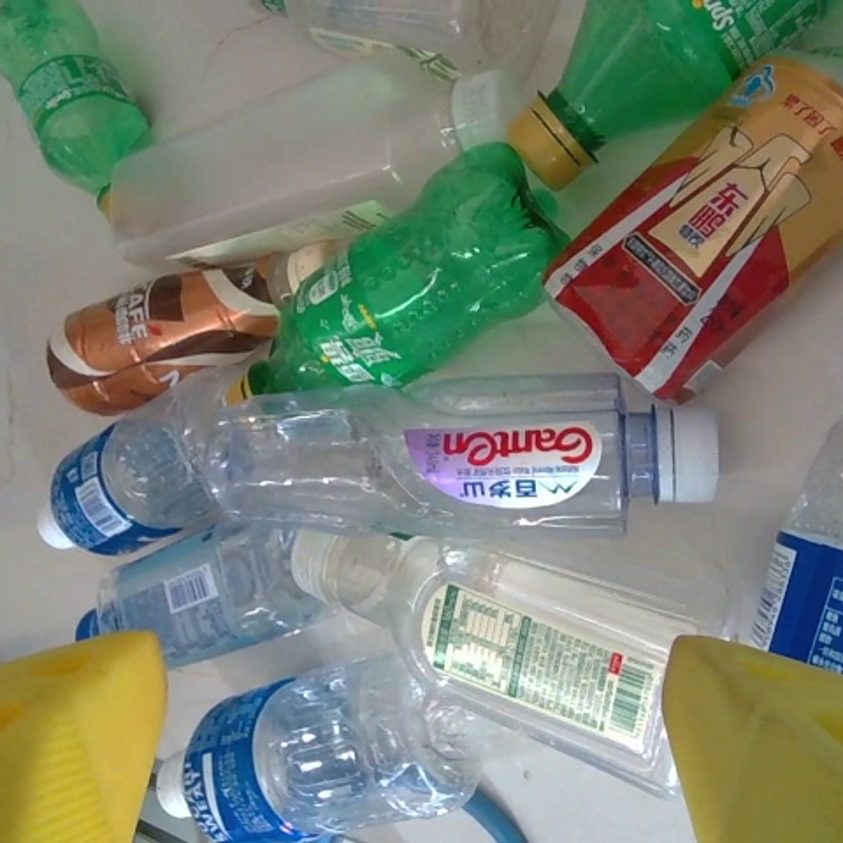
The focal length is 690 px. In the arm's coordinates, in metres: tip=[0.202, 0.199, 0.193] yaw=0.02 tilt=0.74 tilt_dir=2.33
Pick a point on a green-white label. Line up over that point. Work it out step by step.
Green-white label: pixel (64, 79)
Spot straight below the gripper: (678, 542)
Gap right in the image ≈ -0.301 m
Gap up in the image ≈ 0.234 m
Image right, in the arm's axes = (cos(yaw), sin(yaw)) = (cos(0.02), sin(0.02)) = (1.000, 0.020)
Image up, in the arm's axes = (-sin(yaw), cos(yaw)) = (-0.020, 1.000)
Move = gap right * image right + gap up * image up = -0.301 * (1.000, 0.020) + 0.234 * (-0.020, 1.000) = (-0.306, 0.228) m
Goal = tip + move = (0.202, 0.199) + (-0.306, 0.228) = (-0.104, 0.427) m
Length of the move = sqrt((-0.306)^2 + 0.228^2) = 0.382 m
Lined up before the move (within 0.02 m)? 0.382 >= 0.02, so no
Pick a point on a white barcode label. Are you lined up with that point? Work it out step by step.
White barcode label: pixel (188, 589)
Spot straight below the gripper: (678, 542)
Gap right in the image ≈ -0.193 m
Gap up in the image ≈ -0.028 m
Image right, in the arm's axes = (cos(yaw), sin(yaw)) = (cos(0.02), sin(0.02)) = (1.000, 0.020)
Image up, in the arm's axes = (-sin(yaw), cos(yaw)) = (-0.020, 1.000)
Move = gap right * image right + gap up * image up = -0.193 * (1.000, 0.020) + (-0.028) * (-0.020, 1.000) = (-0.192, -0.032) m
Goal = tip + move = (0.202, 0.199) + (-0.192, -0.032) = (0.010, 0.167) m
Length of the move = sqrt((-0.192)^2 + (-0.032)^2) = 0.195 m
Lined up (within 0.02 m)? 0.195 >= 0.02, so no
